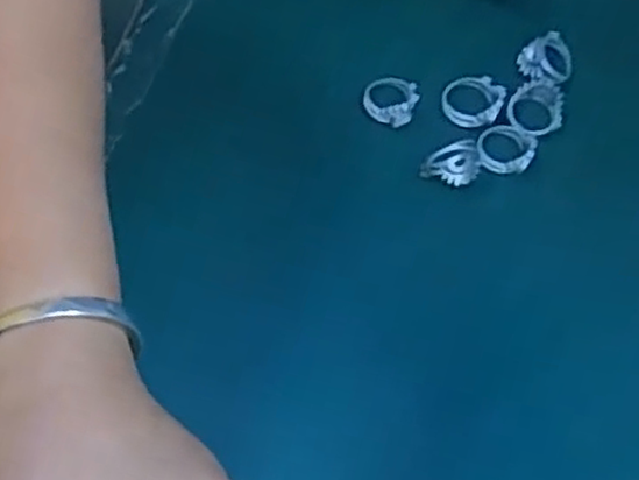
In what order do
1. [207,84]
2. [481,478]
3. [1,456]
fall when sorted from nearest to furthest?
[1,456] → [481,478] → [207,84]

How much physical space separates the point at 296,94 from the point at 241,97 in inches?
0.91

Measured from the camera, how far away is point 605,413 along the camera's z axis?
1.072 ft

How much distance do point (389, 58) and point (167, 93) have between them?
0.096 m

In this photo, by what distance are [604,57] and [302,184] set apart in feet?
0.470

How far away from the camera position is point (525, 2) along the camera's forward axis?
1.294 ft

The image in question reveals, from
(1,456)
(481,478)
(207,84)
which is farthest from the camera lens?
(207,84)

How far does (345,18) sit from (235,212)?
107mm

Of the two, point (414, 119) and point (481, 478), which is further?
point (414, 119)

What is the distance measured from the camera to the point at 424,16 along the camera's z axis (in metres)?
0.388

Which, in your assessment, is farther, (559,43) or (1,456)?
(559,43)

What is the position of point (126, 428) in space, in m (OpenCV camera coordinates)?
(-0.048, 0.047, 0.199)

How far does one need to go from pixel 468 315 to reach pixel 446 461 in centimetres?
5.7

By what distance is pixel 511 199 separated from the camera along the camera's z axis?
1.166 ft

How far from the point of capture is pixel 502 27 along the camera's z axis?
38.6cm

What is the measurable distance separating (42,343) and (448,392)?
166mm

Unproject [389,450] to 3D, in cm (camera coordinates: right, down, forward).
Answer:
(2.5, 7.9, 31.2)

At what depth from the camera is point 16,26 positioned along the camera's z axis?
0.260 meters

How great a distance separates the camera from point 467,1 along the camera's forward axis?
1.290ft

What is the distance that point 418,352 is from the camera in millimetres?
325

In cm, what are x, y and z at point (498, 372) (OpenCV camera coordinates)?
(6.6, 5.1, 32.5)

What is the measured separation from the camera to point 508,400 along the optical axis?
0.322m

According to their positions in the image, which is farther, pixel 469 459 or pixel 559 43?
pixel 559 43
